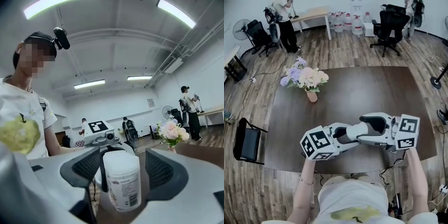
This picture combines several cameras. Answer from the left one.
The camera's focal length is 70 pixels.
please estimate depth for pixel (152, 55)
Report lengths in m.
~2.060 metres.
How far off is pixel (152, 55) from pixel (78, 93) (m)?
~3.920 metres.
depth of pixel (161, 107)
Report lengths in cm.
~371.8 centimetres.
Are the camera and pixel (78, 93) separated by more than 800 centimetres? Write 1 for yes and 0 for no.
0
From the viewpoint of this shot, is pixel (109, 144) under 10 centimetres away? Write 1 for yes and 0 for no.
0
